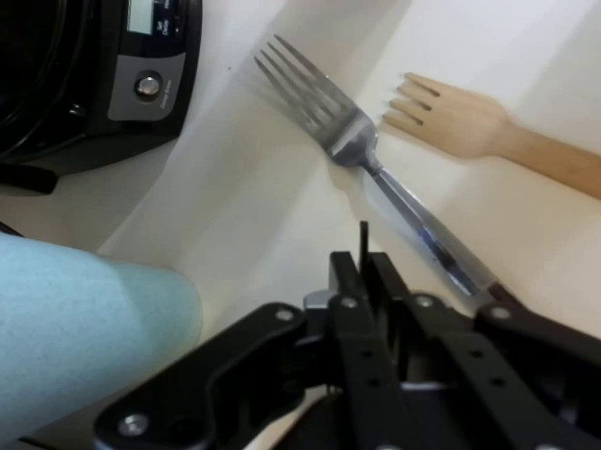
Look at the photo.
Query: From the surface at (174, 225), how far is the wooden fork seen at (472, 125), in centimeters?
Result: 16.6
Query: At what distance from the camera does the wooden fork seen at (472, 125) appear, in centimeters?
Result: 19.5
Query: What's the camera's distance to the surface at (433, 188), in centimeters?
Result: 20.0
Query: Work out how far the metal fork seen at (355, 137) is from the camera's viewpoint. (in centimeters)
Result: 21.3
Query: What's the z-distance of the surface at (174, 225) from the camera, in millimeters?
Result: 265
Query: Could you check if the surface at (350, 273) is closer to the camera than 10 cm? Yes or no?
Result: No.
